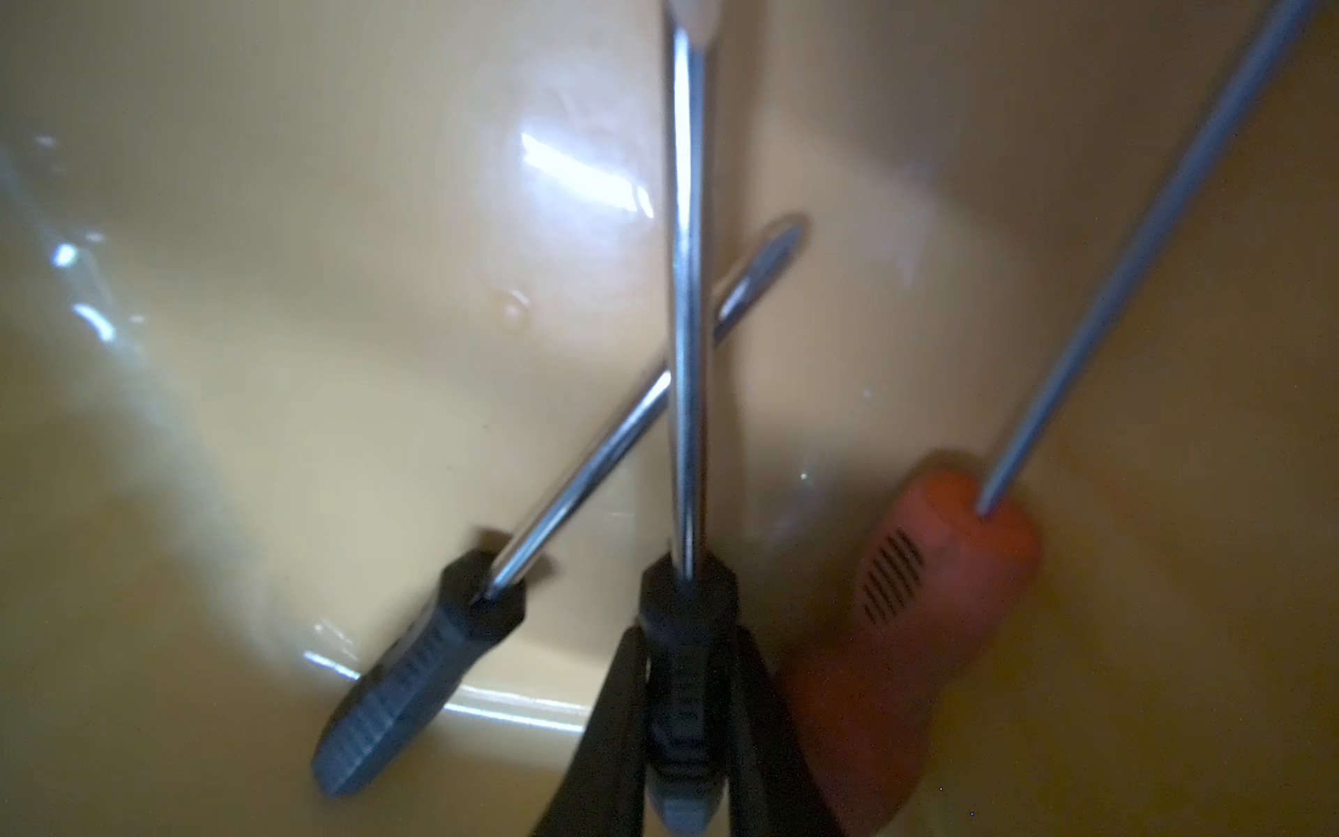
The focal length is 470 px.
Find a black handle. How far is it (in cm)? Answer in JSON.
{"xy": [397, 695], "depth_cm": 9.2}
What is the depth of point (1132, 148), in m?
0.054
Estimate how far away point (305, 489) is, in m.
0.082
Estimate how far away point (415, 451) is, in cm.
7.7
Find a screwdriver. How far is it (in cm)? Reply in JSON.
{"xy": [471, 614], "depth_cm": 8.6}
